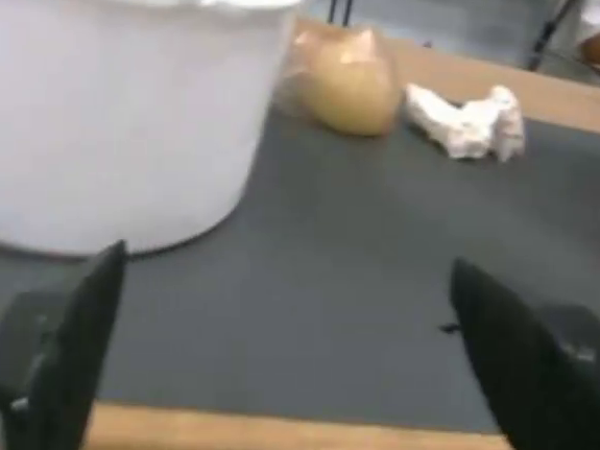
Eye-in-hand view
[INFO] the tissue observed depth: 0.424 m.
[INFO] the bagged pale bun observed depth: 0.384 m.
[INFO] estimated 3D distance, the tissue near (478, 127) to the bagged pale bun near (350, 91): 0.123 m.
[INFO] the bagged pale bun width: 0.078 m.
